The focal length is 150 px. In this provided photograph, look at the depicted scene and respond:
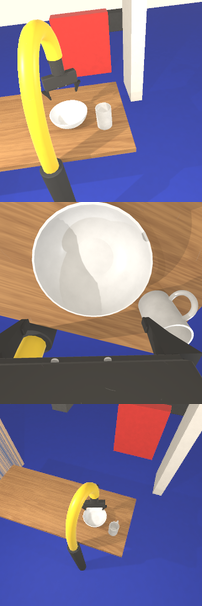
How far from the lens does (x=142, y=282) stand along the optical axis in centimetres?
25.0

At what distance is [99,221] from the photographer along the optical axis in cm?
23.1

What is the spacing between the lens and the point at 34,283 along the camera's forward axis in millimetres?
309

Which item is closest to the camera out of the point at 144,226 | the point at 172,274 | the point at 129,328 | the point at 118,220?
the point at 118,220

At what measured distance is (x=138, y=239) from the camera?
0.225 m

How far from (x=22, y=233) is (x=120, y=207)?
0.548 ft

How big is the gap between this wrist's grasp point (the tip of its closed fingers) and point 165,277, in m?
0.224

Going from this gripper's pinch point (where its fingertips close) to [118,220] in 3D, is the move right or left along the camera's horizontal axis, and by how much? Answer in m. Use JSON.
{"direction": "right", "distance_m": 0.040}

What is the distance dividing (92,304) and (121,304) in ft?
0.184

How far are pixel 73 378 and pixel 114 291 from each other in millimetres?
224

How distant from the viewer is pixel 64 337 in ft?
5.056

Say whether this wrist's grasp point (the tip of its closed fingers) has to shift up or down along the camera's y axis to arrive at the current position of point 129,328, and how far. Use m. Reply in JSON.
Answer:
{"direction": "down", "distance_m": 0.047}

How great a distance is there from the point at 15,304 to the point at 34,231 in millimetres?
169

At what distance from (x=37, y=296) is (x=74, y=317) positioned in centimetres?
9.6

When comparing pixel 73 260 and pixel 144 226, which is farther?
pixel 73 260

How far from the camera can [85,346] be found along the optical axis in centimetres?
162.4

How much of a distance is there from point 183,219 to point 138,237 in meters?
0.094

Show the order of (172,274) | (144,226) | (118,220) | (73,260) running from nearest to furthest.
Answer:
(118,220), (144,226), (73,260), (172,274)

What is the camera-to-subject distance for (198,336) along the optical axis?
155.6 cm

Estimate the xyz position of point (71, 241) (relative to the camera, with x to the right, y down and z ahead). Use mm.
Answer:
(-50, -104, 258)

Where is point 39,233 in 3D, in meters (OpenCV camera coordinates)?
(-0.080, -0.090, 0.197)

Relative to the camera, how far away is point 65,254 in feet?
0.883

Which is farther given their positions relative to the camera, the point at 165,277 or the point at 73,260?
the point at 165,277

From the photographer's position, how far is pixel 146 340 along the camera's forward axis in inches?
16.35

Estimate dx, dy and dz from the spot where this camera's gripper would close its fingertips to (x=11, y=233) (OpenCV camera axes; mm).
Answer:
(-136, -134, 106)

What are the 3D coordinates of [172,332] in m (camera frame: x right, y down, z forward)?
(0.143, 0.058, 0.304)
